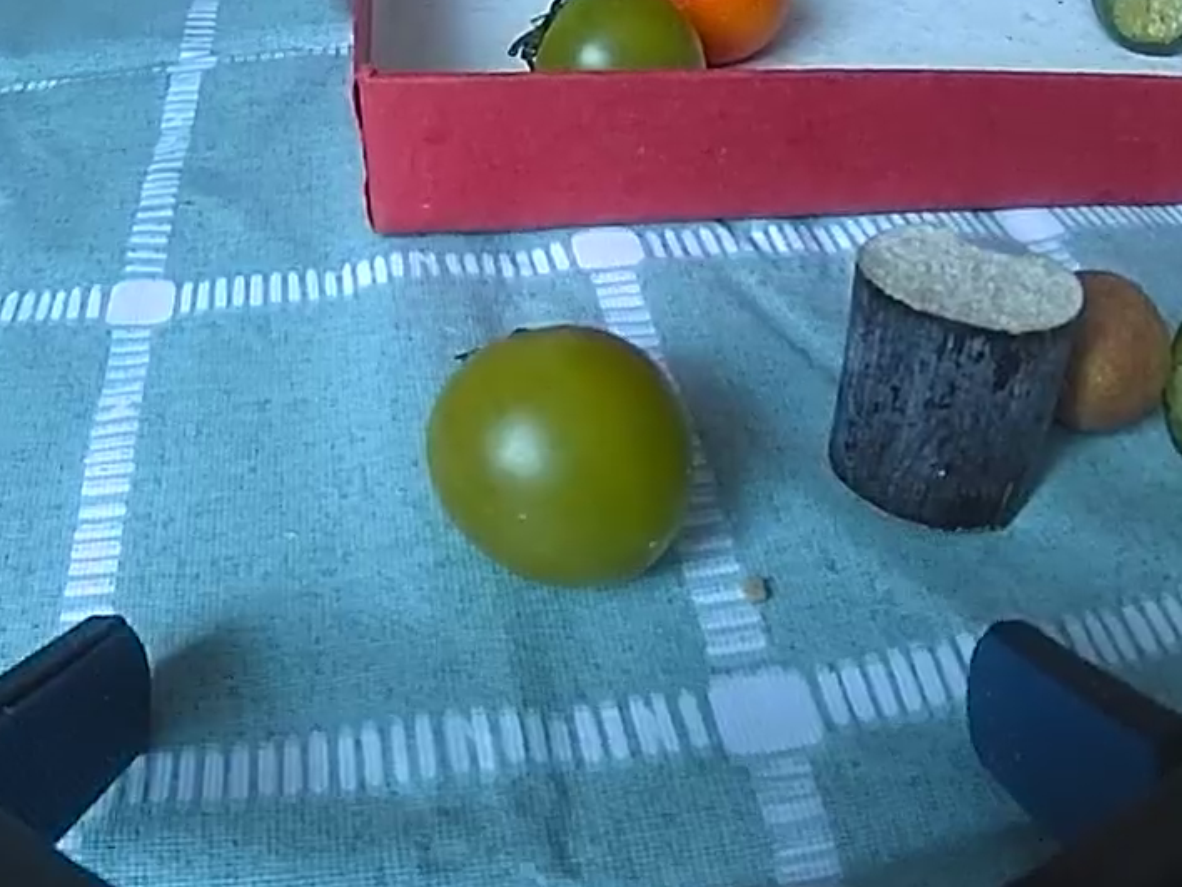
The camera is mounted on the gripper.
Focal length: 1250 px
**A cursor meant for the dark cylinder at (962, 333) was placed on the green tomato at (555, 438) by mistake. Which direction, as seen in this photo, corrects it: left or right?**
right

**To get the green tomato at (555, 438) sliding toward the dark cylinder at (962, 333), which side of it do I hit, left or right, camera view?**
left

